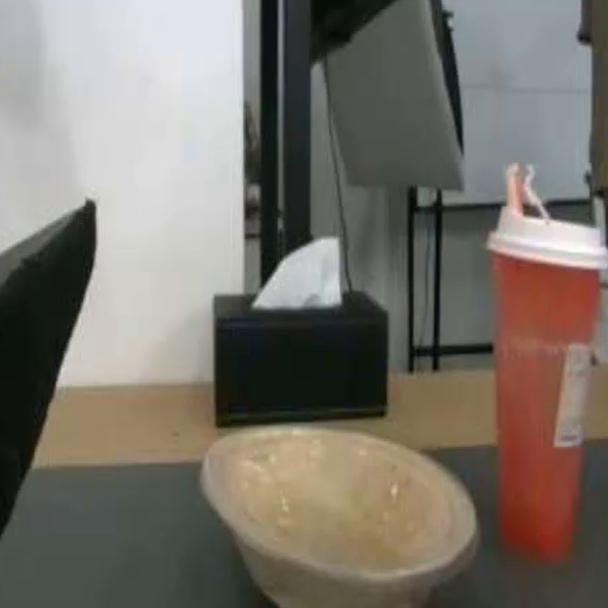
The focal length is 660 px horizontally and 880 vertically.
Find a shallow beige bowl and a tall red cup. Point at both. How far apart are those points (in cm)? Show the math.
Shallow beige bowl: at (351, 523), depth: about 49.6 cm
Tall red cup: at (552, 261), depth: about 47.2 cm
Difference across the image: about 20.5 cm
Depth difference = 49.6 - 47.2 = 2.4 cm
Distance = sqrt(difference across the image^2 + depth difference^2) = sqrt(20.5^2 + 2.4^2) = 20.6 cm
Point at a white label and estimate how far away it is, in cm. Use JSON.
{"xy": [570, 428], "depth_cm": 49.4}
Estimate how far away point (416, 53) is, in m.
1.79
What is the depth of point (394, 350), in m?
2.98
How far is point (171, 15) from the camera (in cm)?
86.0
